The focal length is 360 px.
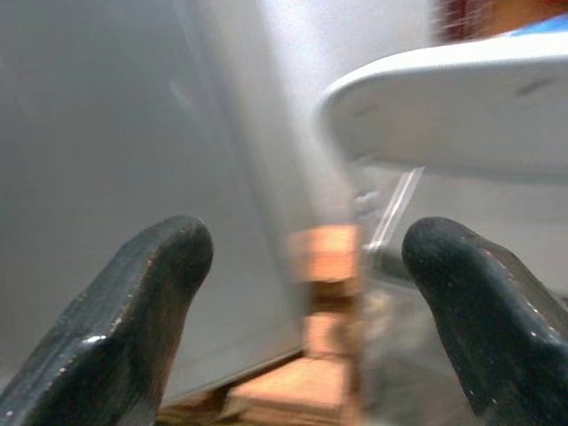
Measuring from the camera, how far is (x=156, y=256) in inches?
2.85

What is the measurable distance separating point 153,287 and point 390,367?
3.031 feet

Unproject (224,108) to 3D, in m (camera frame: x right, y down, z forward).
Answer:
(-0.072, -0.120, 0.424)

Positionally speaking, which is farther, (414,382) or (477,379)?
(414,382)

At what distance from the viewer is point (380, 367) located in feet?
2.555

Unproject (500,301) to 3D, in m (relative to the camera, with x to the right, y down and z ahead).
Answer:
(0.039, 0.017, 0.065)

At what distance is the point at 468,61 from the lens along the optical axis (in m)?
0.275

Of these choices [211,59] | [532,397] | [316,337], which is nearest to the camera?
[532,397]

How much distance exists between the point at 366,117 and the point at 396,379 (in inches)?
27.53

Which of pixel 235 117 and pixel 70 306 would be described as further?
pixel 235 117

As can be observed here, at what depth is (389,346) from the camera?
0.794 meters

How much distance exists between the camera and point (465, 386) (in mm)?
76

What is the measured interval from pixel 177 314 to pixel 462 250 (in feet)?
0.213

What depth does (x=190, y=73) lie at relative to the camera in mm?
401

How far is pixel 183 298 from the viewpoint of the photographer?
3.33 inches

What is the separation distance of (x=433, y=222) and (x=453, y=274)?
0.019 metres

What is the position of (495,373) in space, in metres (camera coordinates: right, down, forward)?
(0.039, 0.030, 0.066)

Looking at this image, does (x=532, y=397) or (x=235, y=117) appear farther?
(x=235, y=117)

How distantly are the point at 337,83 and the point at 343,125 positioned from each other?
7.0 centimetres

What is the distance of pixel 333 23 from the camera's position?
2.419 ft

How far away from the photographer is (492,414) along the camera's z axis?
6.7cm

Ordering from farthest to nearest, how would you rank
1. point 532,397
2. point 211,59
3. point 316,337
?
point 316,337 > point 211,59 > point 532,397
